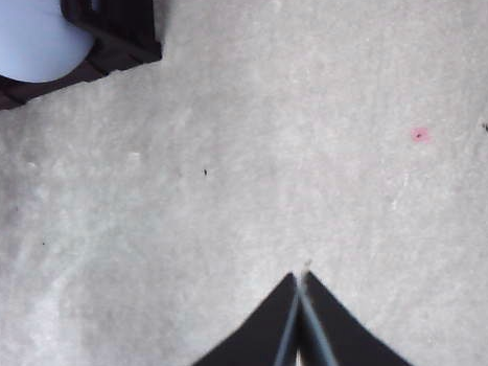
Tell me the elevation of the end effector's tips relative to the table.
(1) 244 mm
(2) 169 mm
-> (2)
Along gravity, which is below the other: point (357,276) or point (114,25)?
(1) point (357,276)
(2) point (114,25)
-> (1)
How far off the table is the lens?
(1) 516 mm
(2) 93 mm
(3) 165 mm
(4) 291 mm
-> (4)
